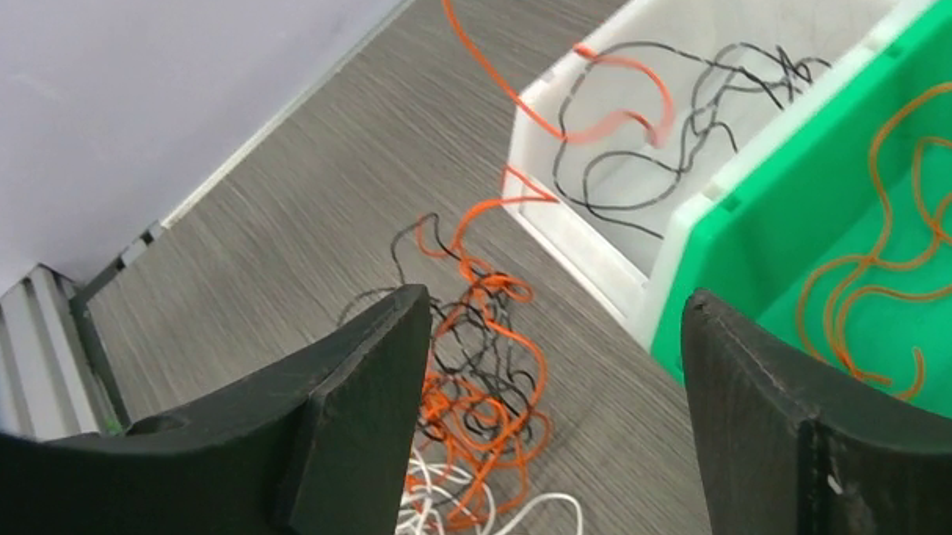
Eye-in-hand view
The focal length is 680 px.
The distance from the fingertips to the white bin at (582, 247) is 16.2 cm.
